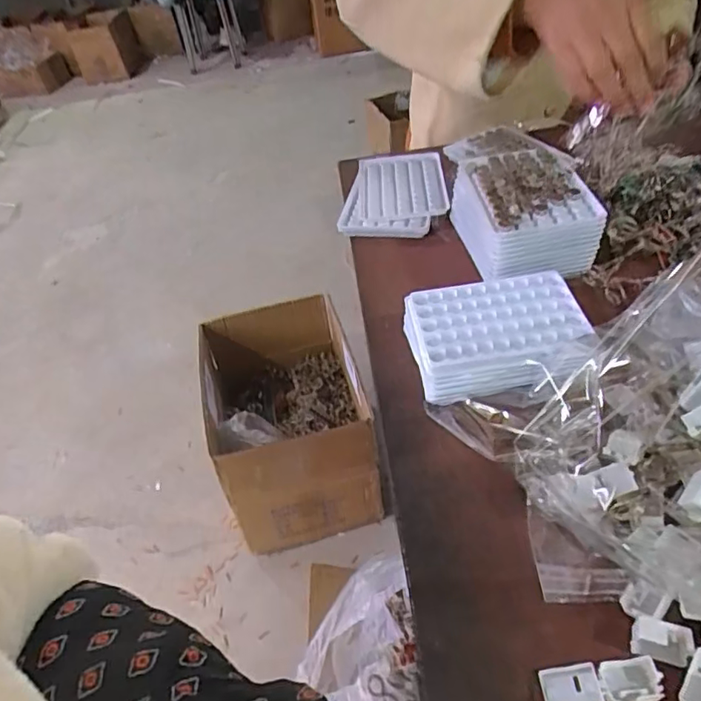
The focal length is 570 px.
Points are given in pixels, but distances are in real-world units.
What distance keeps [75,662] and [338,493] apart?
0.774 m

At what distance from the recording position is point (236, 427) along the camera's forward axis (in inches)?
39.84

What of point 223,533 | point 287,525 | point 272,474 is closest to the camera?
point 272,474

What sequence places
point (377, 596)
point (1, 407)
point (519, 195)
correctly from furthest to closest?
point (1, 407) → point (377, 596) → point (519, 195)

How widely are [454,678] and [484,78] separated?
0.508 metres

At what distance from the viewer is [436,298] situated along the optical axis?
44.7 cm

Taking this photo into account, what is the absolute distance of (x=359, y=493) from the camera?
104.6 centimetres

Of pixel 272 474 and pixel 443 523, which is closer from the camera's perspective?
pixel 443 523

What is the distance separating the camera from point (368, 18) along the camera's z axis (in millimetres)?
603

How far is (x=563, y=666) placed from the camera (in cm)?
28.6

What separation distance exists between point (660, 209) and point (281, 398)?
859mm

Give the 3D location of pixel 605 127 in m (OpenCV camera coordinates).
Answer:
(0.234, -0.205, 0.519)

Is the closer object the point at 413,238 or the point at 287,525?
the point at 413,238

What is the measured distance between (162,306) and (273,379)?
61.2 cm

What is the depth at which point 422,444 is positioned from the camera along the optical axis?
39.3 cm

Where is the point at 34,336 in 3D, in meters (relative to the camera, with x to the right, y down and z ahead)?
(-0.984, -0.045, 1.760)

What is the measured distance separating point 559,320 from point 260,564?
897mm

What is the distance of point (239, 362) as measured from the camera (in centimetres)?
127.2

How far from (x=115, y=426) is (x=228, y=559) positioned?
53.3cm

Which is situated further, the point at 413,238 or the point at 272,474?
the point at 272,474

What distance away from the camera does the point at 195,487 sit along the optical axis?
1.239 meters

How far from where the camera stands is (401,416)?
0.409 meters

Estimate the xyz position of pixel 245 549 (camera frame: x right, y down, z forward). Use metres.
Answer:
(-0.210, 0.399, 1.133)
